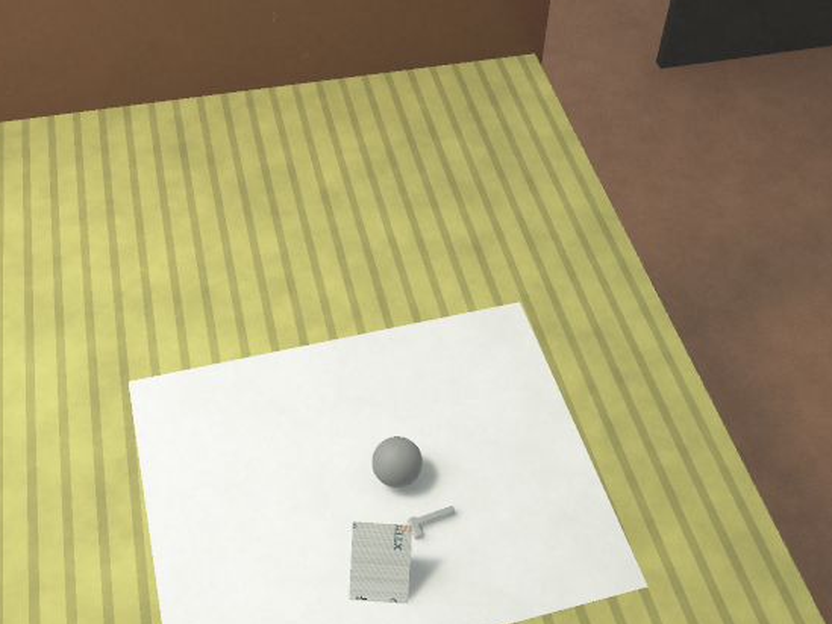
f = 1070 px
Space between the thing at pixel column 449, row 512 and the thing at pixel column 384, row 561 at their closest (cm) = 1.6
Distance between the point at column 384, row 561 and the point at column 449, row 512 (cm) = 8.3
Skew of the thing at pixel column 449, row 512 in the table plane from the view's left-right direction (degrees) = 22
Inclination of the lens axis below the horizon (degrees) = 50
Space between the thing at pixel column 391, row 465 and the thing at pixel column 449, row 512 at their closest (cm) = 2.8
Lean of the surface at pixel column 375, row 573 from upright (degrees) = 37
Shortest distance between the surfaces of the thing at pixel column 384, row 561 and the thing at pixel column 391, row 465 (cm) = 5.8
